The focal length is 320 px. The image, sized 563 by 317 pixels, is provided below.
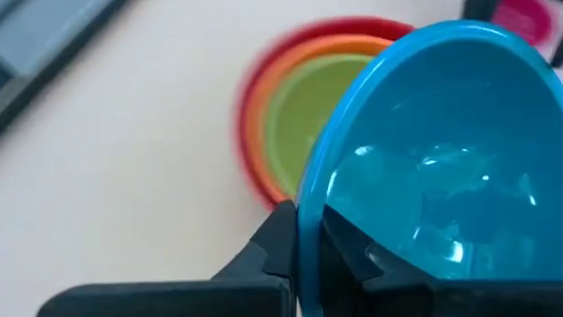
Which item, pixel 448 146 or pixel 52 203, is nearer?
pixel 448 146

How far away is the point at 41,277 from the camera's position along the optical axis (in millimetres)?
316

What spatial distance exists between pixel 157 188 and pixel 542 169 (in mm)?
343

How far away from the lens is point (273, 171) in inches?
11.29

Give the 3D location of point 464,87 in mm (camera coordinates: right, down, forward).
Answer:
(82, -32, 142)

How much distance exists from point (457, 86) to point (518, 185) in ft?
0.217

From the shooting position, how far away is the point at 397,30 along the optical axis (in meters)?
0.340

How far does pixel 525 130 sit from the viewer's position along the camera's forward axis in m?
0.154

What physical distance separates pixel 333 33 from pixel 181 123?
21.0cm

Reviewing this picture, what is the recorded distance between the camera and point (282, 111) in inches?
12.46

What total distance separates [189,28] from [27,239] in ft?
1.102

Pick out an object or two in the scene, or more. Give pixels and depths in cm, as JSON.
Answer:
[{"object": "orange bowl", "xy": [270, 83], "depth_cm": 31.6}]

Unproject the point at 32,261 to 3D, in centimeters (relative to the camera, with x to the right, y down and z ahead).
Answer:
(-26.2, 10.9, 32.2)

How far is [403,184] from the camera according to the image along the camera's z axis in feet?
0.502

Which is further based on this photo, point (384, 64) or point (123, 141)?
point (123, 141)

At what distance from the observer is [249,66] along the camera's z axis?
44.1cm

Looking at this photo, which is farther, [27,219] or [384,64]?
[27,219]

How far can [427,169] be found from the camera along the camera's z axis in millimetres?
157
